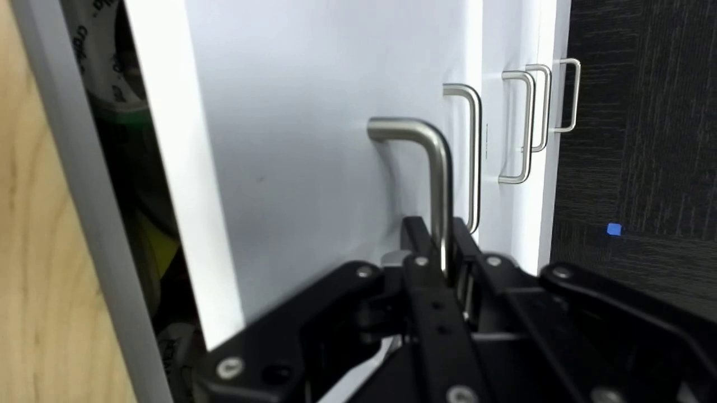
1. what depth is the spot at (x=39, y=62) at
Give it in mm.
The depth is 91 millimeters.
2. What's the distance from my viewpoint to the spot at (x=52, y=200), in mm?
I'd estimate 95 millimeters.
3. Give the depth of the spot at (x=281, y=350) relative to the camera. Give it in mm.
Maybe 89 millimeters.
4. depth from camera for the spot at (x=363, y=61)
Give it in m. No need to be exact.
About 0.14 meters from the camera.
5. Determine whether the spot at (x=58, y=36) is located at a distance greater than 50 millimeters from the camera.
Yes
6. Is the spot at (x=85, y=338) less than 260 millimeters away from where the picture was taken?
Yes
